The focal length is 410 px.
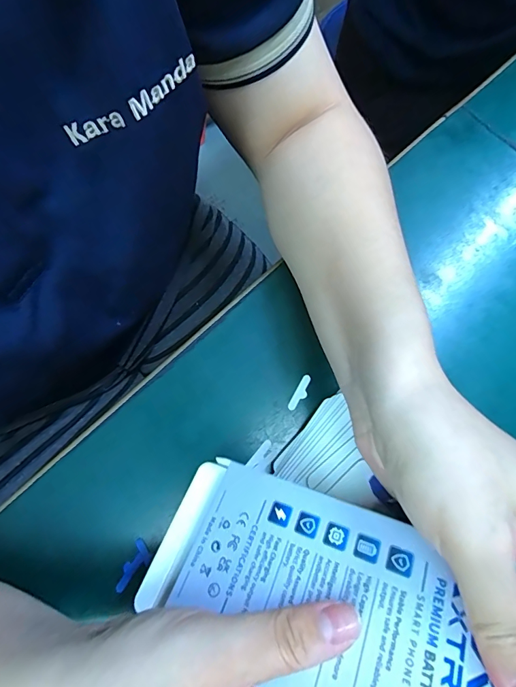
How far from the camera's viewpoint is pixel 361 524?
0.596 ft

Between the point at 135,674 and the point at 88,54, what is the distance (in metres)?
0.23

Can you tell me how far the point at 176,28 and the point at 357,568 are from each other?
245 mm

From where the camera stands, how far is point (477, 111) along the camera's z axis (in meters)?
0.34

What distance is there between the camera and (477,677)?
142 mm

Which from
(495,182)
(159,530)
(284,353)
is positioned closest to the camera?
(159,530)

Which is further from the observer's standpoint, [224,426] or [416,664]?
[224,426]

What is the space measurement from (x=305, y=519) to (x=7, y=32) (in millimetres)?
231

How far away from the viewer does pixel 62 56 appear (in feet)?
0.54

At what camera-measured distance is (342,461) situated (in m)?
0.23

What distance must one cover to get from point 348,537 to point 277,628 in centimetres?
4.9

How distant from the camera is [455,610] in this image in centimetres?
15.5

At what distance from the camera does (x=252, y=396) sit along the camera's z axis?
278 mm

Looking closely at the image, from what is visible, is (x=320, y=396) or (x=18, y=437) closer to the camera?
(x=320, y=396)

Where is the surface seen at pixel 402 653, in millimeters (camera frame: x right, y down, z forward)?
(54, 115, 151)

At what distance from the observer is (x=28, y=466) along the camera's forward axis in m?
0.37

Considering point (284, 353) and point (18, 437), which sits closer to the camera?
point (284, 353)

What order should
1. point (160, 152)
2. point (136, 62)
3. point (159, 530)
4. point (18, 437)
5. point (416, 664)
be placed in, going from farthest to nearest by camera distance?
point (18, 437) → point (159, 530) → point (160, 152) → point (136, 62) → point (416, 664)

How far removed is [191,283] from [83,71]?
10.44 inches

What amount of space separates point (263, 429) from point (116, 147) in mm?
184

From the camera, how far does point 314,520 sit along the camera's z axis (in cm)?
18.7

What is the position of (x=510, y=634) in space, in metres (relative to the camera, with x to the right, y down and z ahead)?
(0.083, 0.096, 0.134)

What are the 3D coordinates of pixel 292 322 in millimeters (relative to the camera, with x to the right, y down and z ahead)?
(25, -15, 292)
